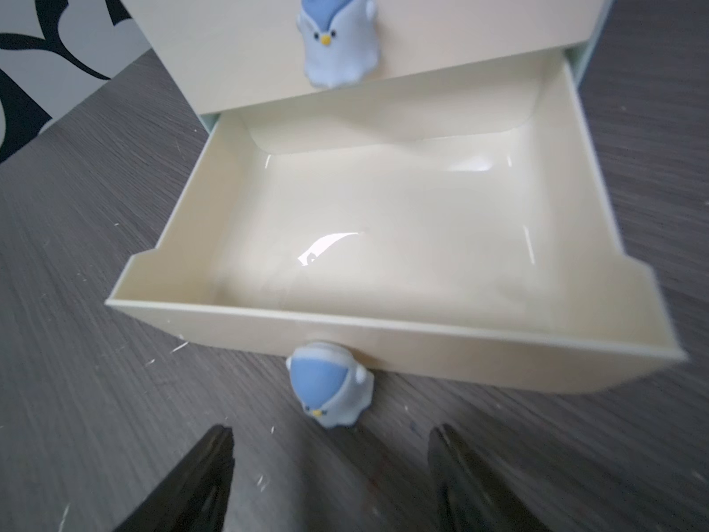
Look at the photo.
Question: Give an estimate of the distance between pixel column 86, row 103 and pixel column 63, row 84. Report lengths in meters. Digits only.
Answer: 0.059

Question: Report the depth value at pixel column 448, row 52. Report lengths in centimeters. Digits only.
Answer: 11.7

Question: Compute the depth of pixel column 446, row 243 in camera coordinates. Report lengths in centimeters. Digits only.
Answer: 14.4

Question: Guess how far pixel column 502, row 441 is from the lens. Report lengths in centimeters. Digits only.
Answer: 10.5

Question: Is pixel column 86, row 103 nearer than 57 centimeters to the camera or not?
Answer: Yes.

